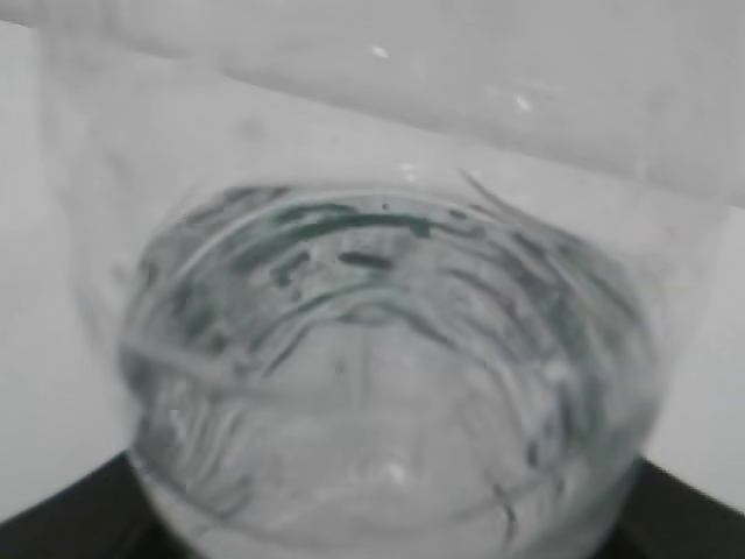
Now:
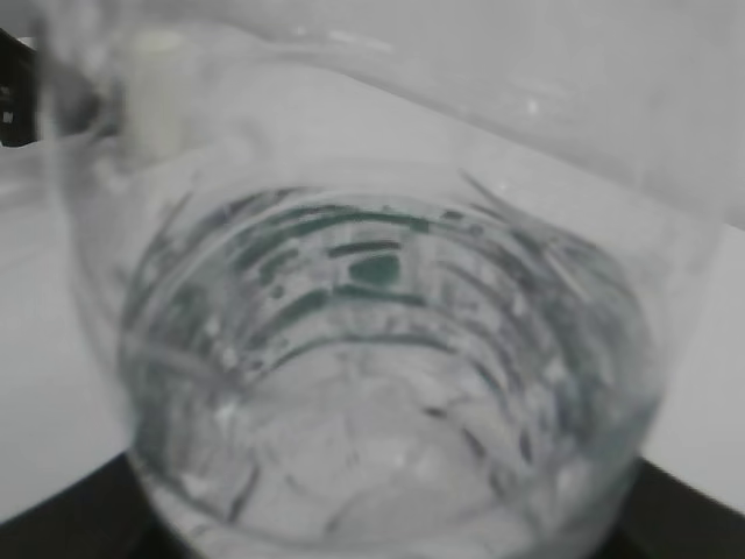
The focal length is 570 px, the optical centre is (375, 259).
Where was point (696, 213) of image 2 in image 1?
[459, 136]
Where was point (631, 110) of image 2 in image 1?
[377, 32]
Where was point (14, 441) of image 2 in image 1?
out of view
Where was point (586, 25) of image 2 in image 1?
out of view
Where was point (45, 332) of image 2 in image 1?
out of view
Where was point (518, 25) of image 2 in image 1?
out of view
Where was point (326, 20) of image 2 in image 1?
out of view
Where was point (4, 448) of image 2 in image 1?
out of view
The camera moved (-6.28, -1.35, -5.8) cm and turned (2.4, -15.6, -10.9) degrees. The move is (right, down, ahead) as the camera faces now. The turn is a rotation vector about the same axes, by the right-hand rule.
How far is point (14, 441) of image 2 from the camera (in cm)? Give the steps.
Match in image 1: out of view, so can't triangulate
Depth ≈ 24.3 cm
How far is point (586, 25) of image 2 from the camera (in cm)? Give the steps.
Match in image 1: out of view, so can't triangulate
Depth ≈ 45.4 cm
